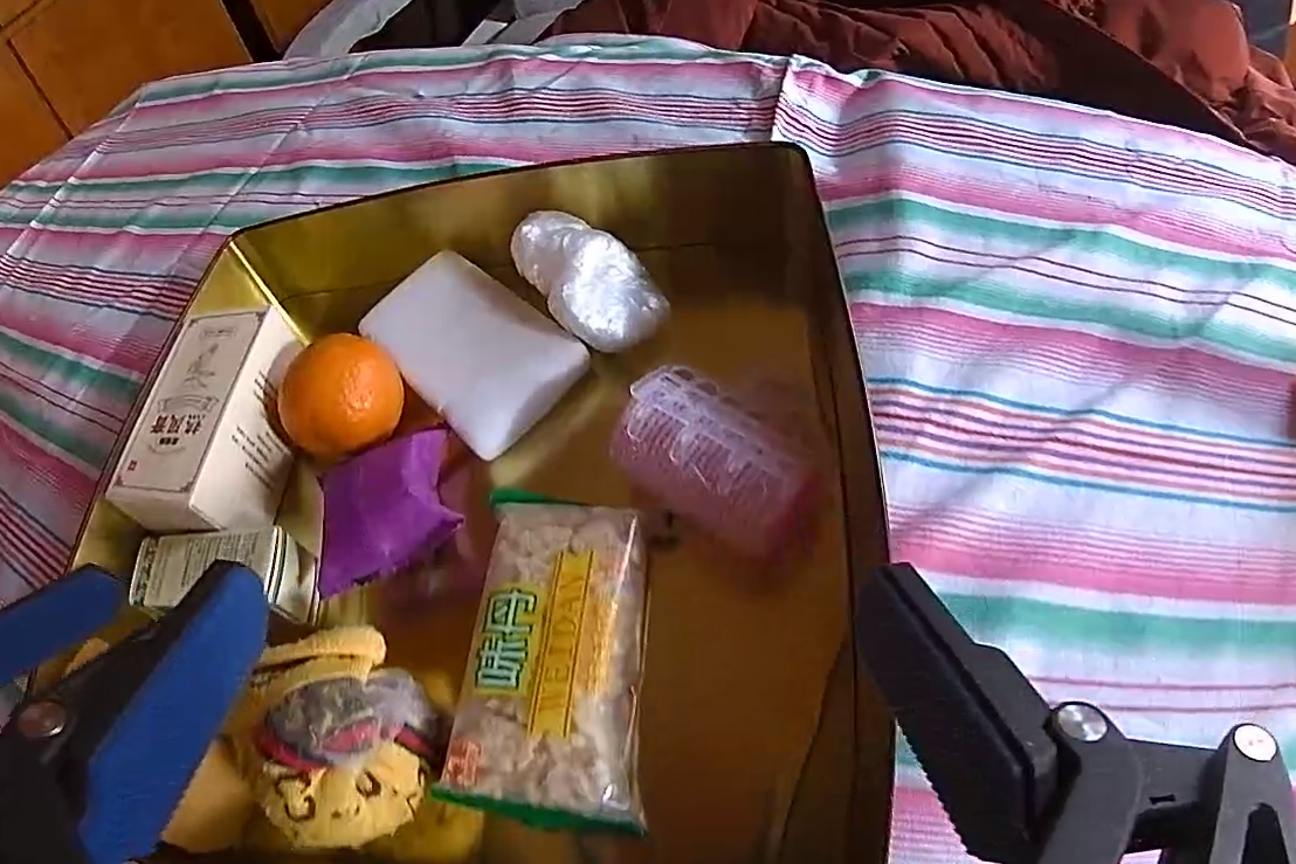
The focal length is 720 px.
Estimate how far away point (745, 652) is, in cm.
20.0
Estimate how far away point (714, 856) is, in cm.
16.5
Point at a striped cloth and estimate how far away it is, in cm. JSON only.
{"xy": [1090, 475], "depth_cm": 20.2}
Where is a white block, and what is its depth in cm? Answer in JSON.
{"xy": [482, 346], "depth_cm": 28.1}
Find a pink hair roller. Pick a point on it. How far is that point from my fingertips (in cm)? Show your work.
Where the fingertips would meet: at (565, 555), depth ≈ 12.9 cm
Pink hair roller: at (716, 463), depth ≈ 20.5 cm
Ahead = object depth - fingertip depth = 20.5 - 12.9 = 7.6 cm
Right of the fingertips ≈ 4.5 cm
Down from the fingertips ≈ -0.5 cm
Straight-line distance = √(ahead² + right² + down²) = √(7.6² + 4.5² + (-0.5)²) = 8.8 cm
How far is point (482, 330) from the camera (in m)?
0.286
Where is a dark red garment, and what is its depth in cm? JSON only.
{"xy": [973, 7], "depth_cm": 39.6}
